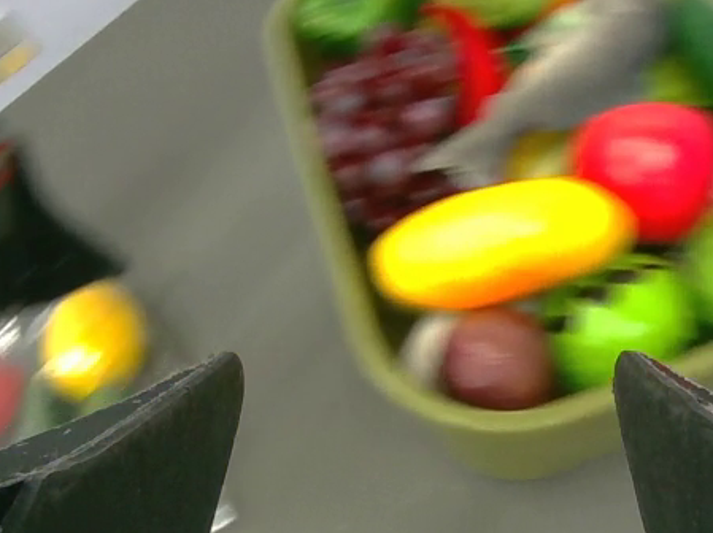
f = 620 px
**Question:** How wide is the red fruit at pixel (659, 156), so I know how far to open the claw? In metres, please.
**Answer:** 0.069 metres

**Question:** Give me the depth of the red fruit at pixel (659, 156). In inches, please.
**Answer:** 11.8 inches

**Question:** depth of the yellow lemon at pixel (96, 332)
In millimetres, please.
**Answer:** 439 millimetres

